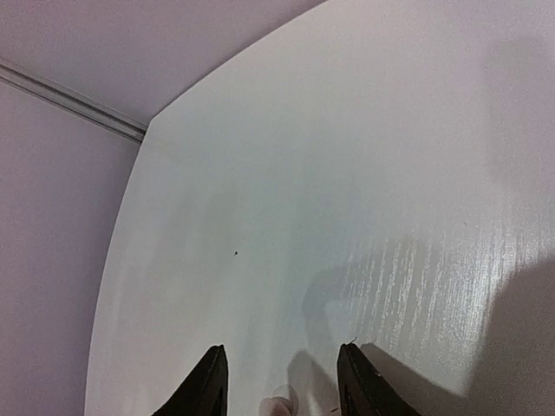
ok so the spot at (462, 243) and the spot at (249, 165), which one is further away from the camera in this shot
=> spot at (249, 165)
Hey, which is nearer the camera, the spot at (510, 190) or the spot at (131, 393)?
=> spot at (510, 190)
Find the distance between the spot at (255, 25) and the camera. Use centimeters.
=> 24.8
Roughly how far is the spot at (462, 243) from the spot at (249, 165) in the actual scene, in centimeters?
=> 13.9
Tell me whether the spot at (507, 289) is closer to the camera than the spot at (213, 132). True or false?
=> true
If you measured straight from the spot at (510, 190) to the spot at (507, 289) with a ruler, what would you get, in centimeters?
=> 3.3
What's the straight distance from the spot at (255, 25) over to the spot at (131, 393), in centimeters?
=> 37.9
